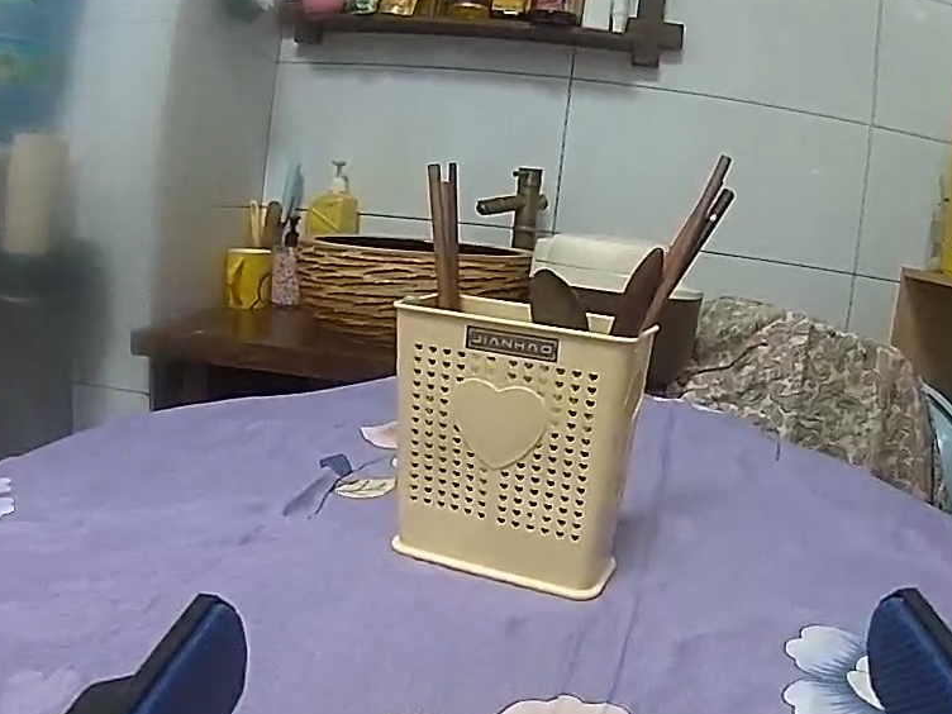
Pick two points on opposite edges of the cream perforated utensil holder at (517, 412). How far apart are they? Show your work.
Actual span ≈ 13.4 cm
Edge pixels: (400, 424), (627, 464)
Span in the image = sqrt((627 - 400)^2 + (464 - 424)^2) = 230 px
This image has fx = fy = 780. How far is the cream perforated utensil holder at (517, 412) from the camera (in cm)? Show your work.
Distance = focal length * actual span / span in the image = 780 * 13.4 / 230 = 45.4 cm
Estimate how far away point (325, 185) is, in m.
1.458
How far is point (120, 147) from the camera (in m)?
1.057
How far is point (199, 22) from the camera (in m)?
1.083
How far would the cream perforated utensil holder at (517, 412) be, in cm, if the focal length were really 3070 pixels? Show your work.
Distance = focal length * actual span / span in the image = 3070 * 13.4 / 230 = 178.9 cm
